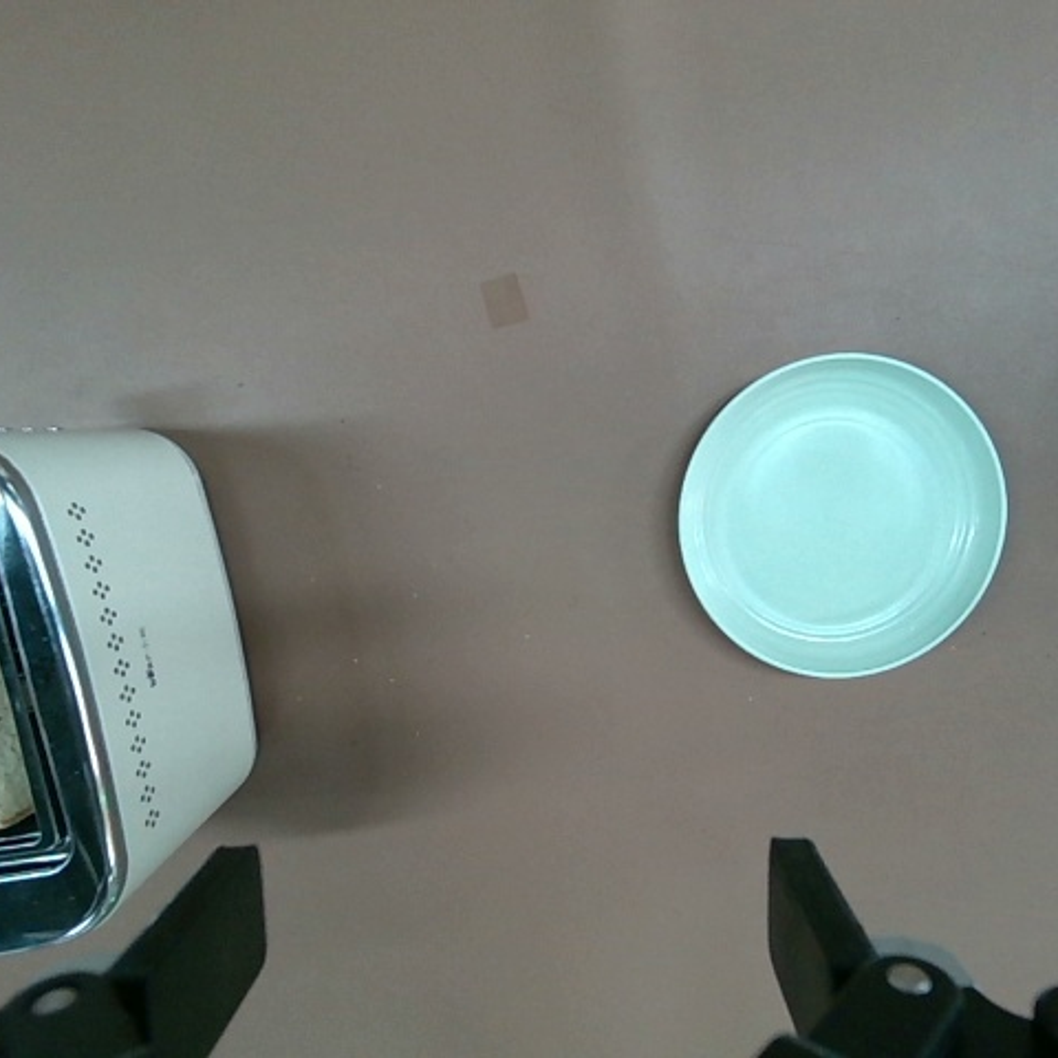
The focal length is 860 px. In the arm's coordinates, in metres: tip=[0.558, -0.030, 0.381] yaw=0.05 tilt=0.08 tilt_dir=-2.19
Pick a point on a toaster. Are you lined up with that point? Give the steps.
Toaster: pixel (153, 640)
Spot straight below the gripper: (588, 545)
Offset right in the image ≈ -0.225 m
Offset up in the image ≈ -0.030 m
Image right, in the arm's axes = (cos(yaw), sin(yaw)) = (cos(0.05), sin(0.05)) = (0.999, 0.050)
Image up, in the arm's axes = (-sin(yaw), cos(yaw)) = (-0.050, 0.999)
Move = offset right × image right + offset up × image up = -0.225 × (0.999, 0.050) + (-0.030) × (-0.050, 0.999) = (-0.223, -0.041) m
Goal = tip + move = (0.558, -0.030) + (-0.223, -0.041) = (0.335, -0.071) m
Distance to move = √((-0.223)² + (-0.041)²) = 0.227 m
Lined up (within 0.02 m)? 0.227 ≥ 0.02, so no
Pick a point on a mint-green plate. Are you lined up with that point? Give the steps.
Mint-green plate: pixel (845, 514)
Spot straight below the gripper: (588, 545)
Offset right in the image ≈ 0.162 m
Offset up in the image ≈ 0.019 m
Image right, in the arm's axes = (cos(yaw), sin(yaw)) = (cos(0.05), sin(0.05)) = (0.999, 0.050)
Image up, in the arm's axes = (-sin(yaw), cos(yaw)) = (-0.050, 0.999)
Move = offset right × image right + offset up × image up = 0.162 × (0.999, 0.050) + 0.019 × (-0.050, 0.999) = (0.161, 0.027) m
Goal = tip + move = (0.558, -0.030) + (0.161, 0.027) = (0.719, -0.003) m
Distance to move = √(0.161² + 0.027²) = 0.163 m
Lined up (within 0.02 m)? 0.163 ≥ 0.02, so no
